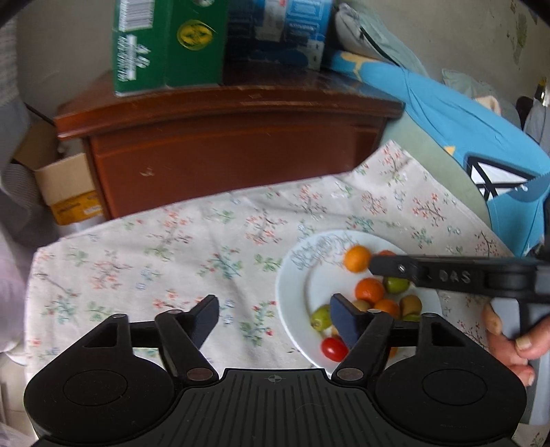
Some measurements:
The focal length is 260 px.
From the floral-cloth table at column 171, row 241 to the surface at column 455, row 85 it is 1106 millimetres.
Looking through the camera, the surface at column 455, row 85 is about 693 millimetres away.
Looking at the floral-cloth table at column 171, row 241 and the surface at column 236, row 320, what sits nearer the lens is the surface at column 236, row 320.
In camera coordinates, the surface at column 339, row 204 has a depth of 390 millimetres.
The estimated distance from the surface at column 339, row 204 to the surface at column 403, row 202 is 117 millimetres.
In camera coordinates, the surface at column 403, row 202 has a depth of 393 millimetres.
